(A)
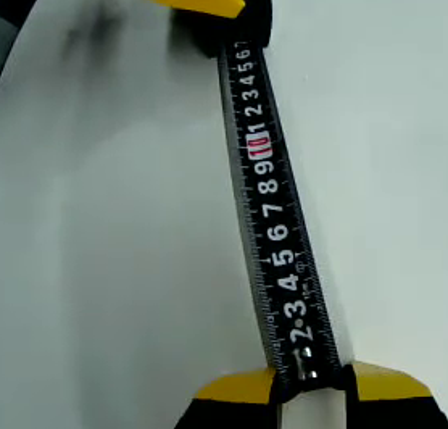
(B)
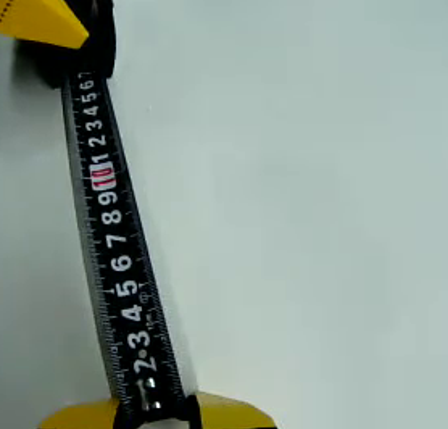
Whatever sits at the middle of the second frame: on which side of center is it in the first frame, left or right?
Right
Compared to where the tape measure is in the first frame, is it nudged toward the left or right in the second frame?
Left
